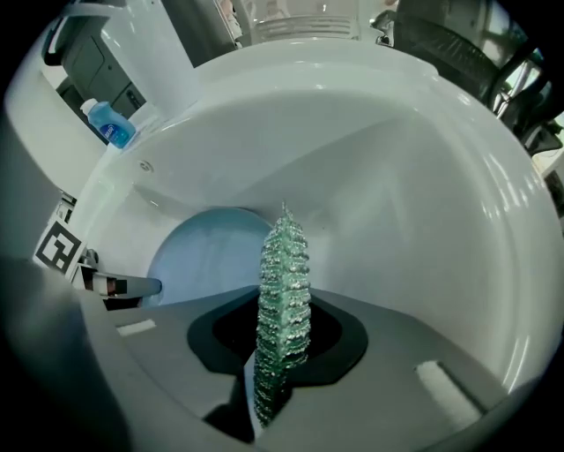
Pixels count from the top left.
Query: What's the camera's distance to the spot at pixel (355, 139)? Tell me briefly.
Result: Depth: 70 millimeters.
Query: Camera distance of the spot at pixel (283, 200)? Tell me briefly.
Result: About 144 millimeters from the camera.
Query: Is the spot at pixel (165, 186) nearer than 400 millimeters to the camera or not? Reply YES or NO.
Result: YES
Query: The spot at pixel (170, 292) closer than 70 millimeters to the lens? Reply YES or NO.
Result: NO
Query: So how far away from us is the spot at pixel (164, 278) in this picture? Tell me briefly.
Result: About 172 millimeters from the camera.
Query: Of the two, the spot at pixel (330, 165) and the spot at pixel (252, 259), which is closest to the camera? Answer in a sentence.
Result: The spot at pixel (330, 165) is closer to the camera.
